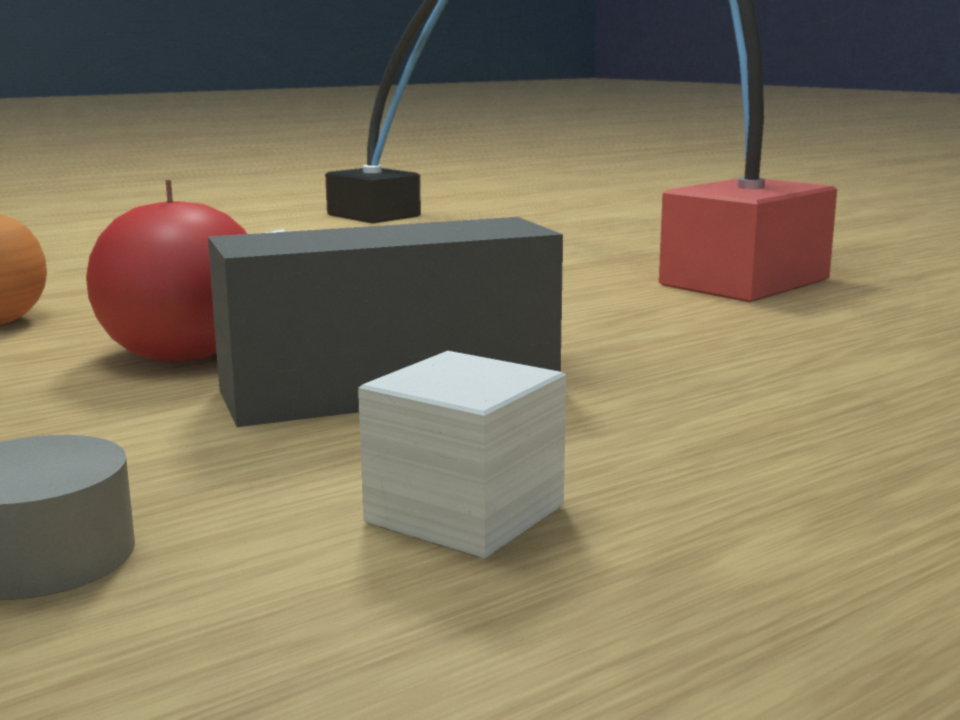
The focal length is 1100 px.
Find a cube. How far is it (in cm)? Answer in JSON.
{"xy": [462, 450], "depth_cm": 30.6}
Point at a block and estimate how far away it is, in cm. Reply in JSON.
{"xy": [376, 308], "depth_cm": 42.6}
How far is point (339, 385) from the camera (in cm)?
42.9
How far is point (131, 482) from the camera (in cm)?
36.8
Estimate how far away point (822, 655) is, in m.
0.264
